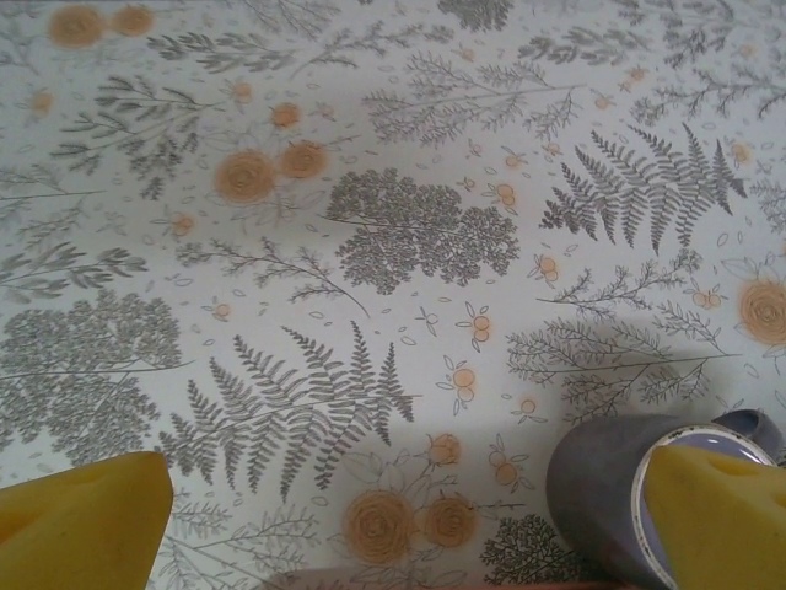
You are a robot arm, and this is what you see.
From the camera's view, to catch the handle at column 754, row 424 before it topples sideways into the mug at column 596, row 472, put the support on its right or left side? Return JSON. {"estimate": "left"}
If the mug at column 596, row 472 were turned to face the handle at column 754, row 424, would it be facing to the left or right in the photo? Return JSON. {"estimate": "right"}
